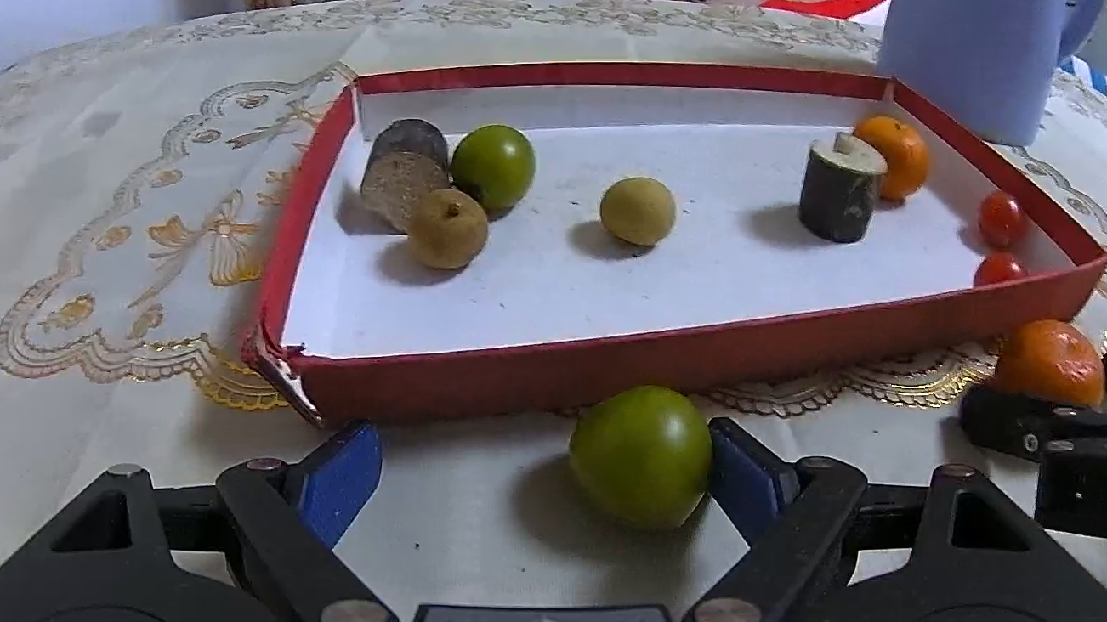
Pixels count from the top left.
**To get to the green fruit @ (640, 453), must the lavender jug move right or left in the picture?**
Left.

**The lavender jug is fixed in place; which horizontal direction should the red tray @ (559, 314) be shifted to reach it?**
Right.

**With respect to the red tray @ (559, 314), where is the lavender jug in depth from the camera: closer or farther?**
Farther.

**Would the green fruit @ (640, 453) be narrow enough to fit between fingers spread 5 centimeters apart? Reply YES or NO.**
YES.

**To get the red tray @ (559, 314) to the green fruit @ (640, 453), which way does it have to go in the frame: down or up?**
Down.

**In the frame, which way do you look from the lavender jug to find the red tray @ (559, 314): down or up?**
Down.

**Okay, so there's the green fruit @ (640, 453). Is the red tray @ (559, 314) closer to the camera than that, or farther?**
Farther.

